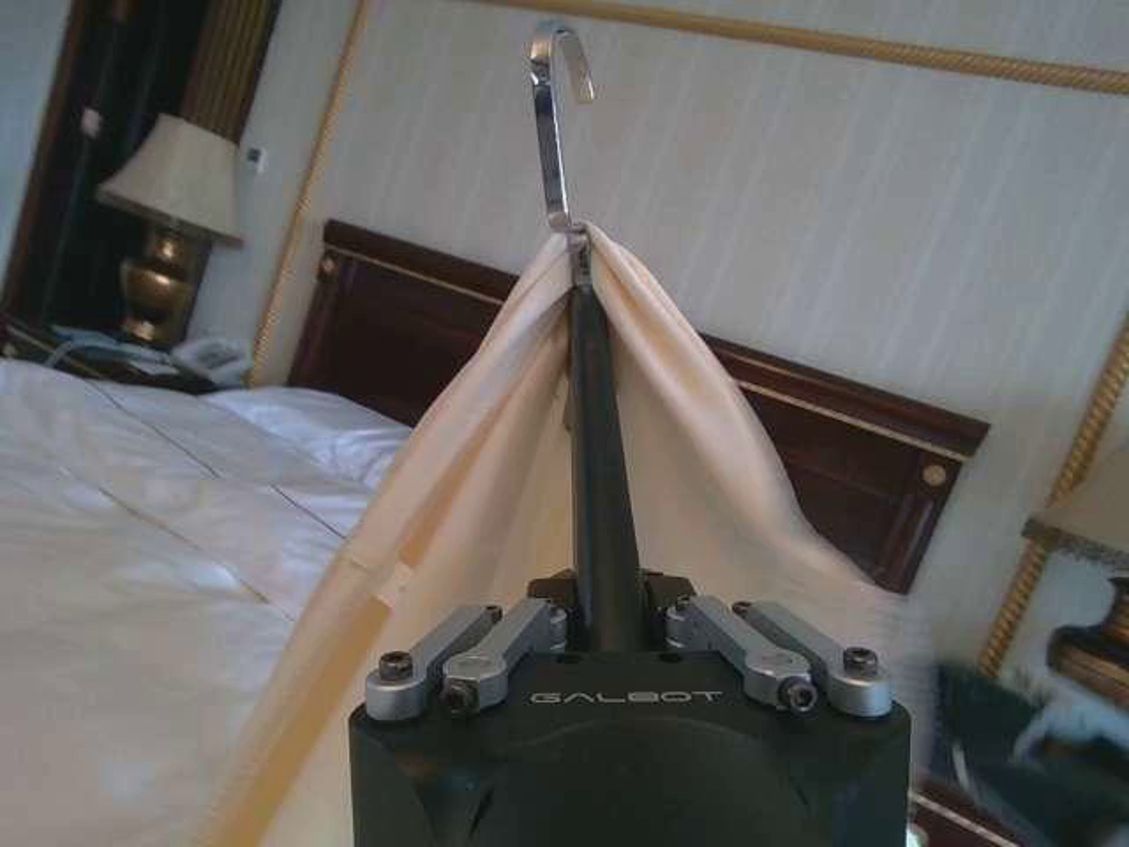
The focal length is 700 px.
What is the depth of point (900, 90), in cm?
166.0
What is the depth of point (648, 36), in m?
1.910
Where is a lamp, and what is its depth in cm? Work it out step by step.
Position in the image: (179, 180)
Edge pixels: (122, 290), (219, 136)
Span in pixels = sqrt((219 - 122)^2 + (290 - 136)^2) = 182 px
Real span ≈ 60.4 cm
Depth = focal length * real span / span in pixels = 700 * 60.4 / 182 = 232.3 cm
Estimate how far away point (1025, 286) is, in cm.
154.0
